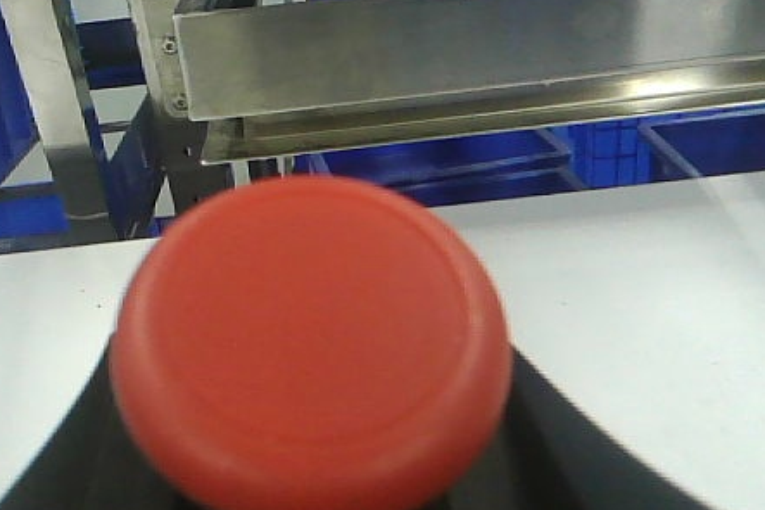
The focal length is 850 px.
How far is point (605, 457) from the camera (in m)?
0.082
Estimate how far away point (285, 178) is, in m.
0.099
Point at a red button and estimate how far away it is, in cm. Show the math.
Location: (311, 355)
Opposite edges: (127, 294), (500, 418)
Size in pixels = sqrt((500 - 127)^2 + (418 - 294)^2) = 393 px
Physical size ≈ 3.8 cm
Distance = focal length * physical size / size in pixels = 850 * 3.8 / 393 = 8.2 cm
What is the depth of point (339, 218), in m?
0.094
